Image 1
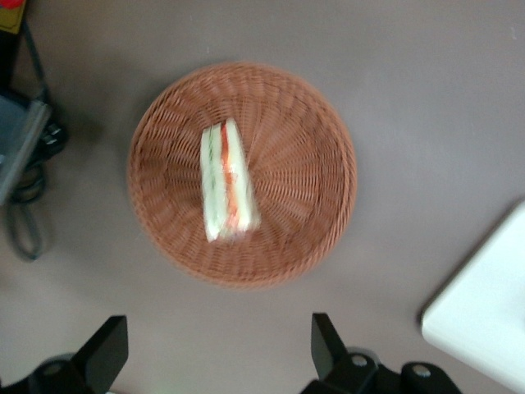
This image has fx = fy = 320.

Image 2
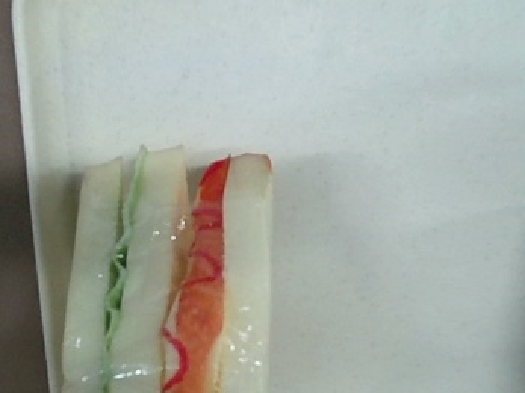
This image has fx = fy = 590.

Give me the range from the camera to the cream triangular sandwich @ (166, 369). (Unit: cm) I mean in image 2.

11.9

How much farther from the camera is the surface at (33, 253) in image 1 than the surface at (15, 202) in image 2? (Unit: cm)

31.7

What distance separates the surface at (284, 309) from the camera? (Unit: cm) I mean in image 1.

52.1

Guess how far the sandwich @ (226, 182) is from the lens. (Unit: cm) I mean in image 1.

36.3

